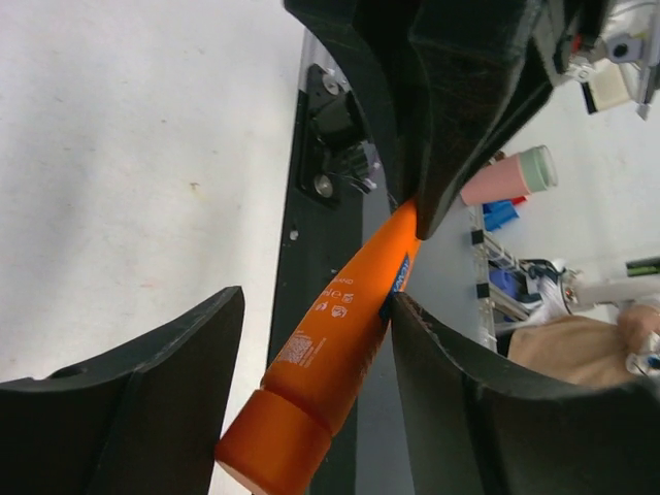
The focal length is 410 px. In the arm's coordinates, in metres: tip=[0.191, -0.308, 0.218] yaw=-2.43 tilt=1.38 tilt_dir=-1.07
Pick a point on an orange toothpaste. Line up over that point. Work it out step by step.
Orange toothpaste: at (275, 443)
Going straight down, the gripper lands at: (314, 298)
Error right in the image ≈ -0.029 m
Error up in the image ≈ -0.048 m
Image right, in the arm's axes = (cos(yaw), sin(yaw)) = (cos(-2.43), sin(-2.43)) = (-0.757, -0.653)
Image up, in the arm's axes = (-sin(yaw), cos(yaw)) = (0.653, -0.757)
Move = error right × image right + error up × image up = -0.029 × (-0.757, -0.653) + (-0.048) × (0.653, -0.757) = (-0.009, 0.055) m
Goal = tip + move = (0.191, -0.308) + (-0.009, 0.055) = (0.182, -0.253) m
Length of the move = √((-0.009)² + 0.055²) = 0.056 m
Lined up to begin with (within 0.02 m)? 0.056 ≥ 0.02, so no
